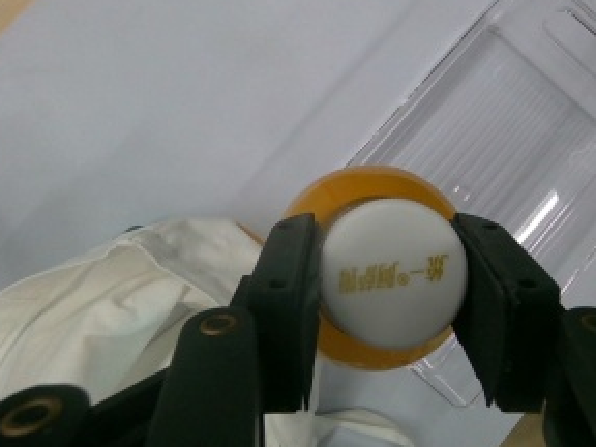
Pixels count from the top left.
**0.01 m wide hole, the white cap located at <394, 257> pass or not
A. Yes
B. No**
B

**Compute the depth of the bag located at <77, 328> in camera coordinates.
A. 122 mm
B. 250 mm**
B

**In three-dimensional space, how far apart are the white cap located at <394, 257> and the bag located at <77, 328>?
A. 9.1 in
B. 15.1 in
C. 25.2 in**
A

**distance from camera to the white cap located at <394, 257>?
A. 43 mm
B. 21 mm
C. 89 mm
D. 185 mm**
C

